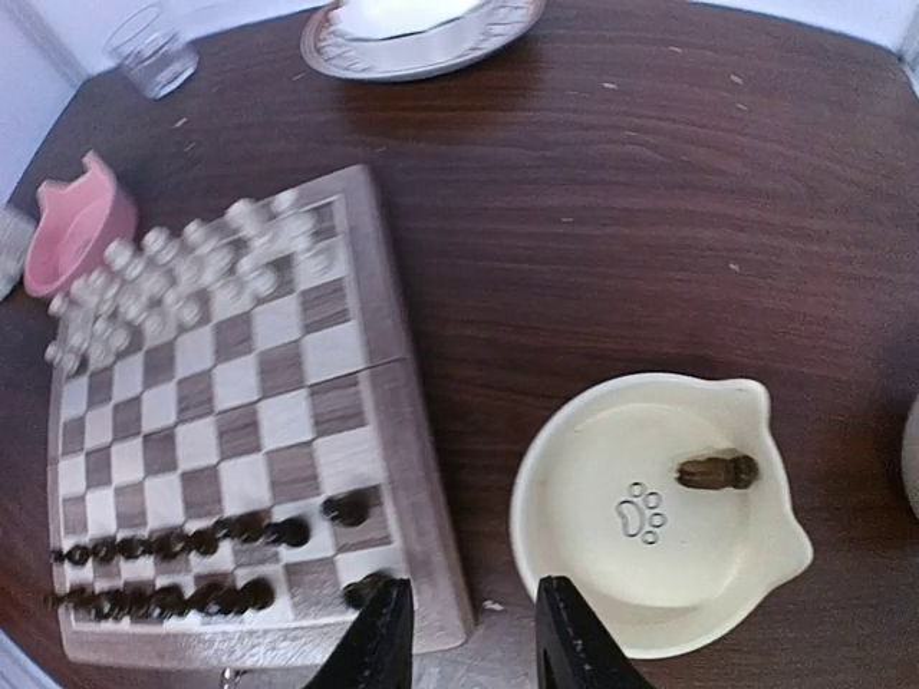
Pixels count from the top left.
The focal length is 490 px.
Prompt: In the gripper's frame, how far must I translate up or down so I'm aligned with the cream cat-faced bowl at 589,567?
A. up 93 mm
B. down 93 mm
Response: B

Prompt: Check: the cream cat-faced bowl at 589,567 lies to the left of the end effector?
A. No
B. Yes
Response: A

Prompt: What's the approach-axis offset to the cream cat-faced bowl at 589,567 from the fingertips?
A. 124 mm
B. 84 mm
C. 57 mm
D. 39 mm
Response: B

